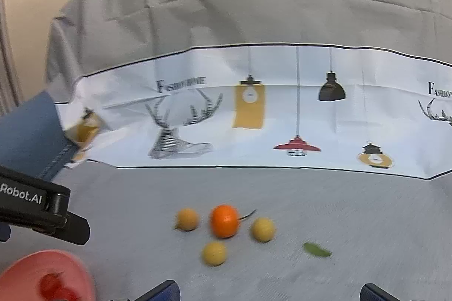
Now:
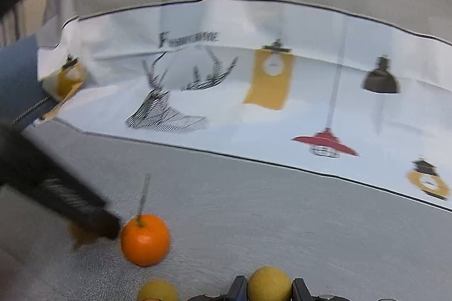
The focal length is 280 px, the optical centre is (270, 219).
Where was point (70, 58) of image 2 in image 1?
[87, 109]
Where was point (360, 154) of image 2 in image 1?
[322, 149]
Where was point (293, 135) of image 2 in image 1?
[274, 145]
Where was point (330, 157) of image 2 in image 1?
[301, 155]
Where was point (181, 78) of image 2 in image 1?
[182, 115]
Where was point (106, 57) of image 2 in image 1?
[114, 105]
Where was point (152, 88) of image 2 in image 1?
[160, 126]
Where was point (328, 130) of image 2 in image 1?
[297, 137]
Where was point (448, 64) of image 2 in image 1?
[382, 65]
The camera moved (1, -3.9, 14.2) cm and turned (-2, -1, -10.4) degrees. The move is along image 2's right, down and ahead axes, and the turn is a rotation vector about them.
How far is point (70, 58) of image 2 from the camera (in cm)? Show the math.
Same point in image 1: (87, 109)
Lens distortion: too large to triangulate
Depth by eye ≈ 33.5 cm
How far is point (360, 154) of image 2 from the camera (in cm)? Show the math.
Same point in image 1: (322, 149)
Lens distortion: too large to triangulate
Depth by eye ≈ 32.9 cm
